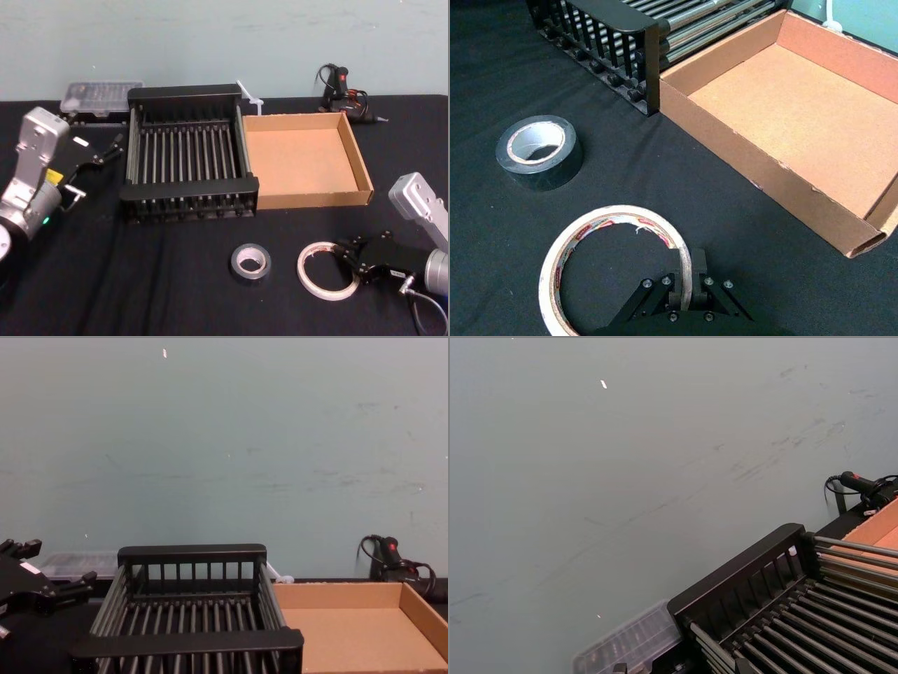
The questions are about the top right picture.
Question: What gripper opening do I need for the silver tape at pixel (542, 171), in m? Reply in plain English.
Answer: I'd say 0.056m.

